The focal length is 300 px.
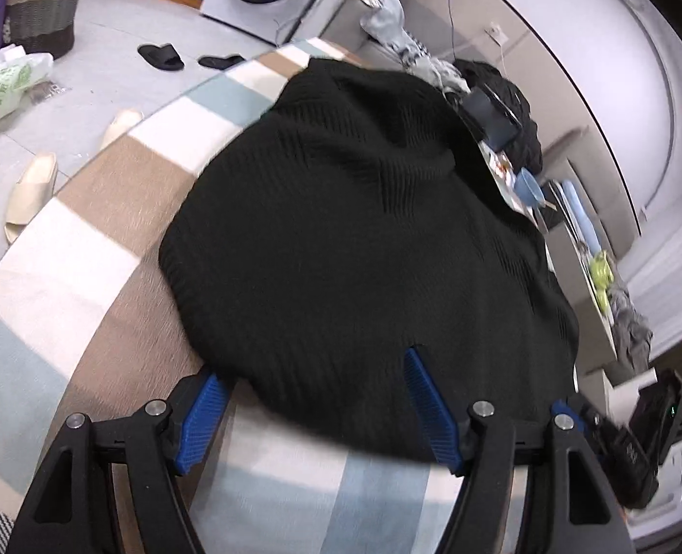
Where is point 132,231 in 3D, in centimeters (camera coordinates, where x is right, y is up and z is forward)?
(-11.0, 2.4, 12.9)

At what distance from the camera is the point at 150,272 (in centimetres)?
12.8

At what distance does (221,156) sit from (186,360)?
12.9 cm

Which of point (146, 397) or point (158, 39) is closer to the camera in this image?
point (146, 397)

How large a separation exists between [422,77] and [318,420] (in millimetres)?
1742

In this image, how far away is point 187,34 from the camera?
1.06 metres

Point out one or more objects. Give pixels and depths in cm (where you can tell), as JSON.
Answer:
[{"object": "black knit garment", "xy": [354, 236]}, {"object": "checked tablecloth", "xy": [86, 266], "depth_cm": 10.6}, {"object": "basket", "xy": [42, 8]}]

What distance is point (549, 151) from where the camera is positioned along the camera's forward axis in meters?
2.37

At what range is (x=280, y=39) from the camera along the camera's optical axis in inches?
56.55

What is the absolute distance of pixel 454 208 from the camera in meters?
0.33

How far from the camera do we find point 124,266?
0.12 m

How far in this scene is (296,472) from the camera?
125 millimetres

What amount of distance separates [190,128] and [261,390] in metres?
0.19

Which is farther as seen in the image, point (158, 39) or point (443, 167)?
point (158, 39)

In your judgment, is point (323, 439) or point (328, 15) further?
point (328, 15)

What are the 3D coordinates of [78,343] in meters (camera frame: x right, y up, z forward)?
(-0.114, -0.031, 0.091)

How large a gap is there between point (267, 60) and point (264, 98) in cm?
11.1

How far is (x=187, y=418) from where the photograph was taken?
0.234ft
